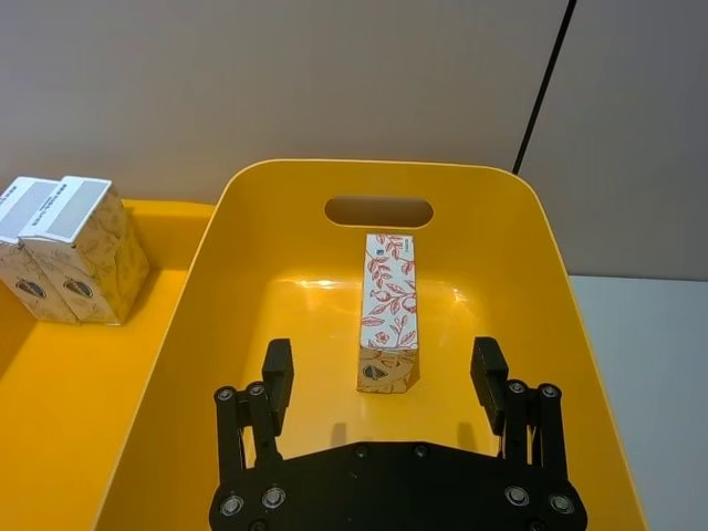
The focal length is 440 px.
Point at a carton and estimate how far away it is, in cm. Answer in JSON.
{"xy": [388, 313], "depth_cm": 28.0}
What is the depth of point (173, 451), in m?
0.21
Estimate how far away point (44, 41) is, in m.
0.26
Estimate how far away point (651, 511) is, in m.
0.27
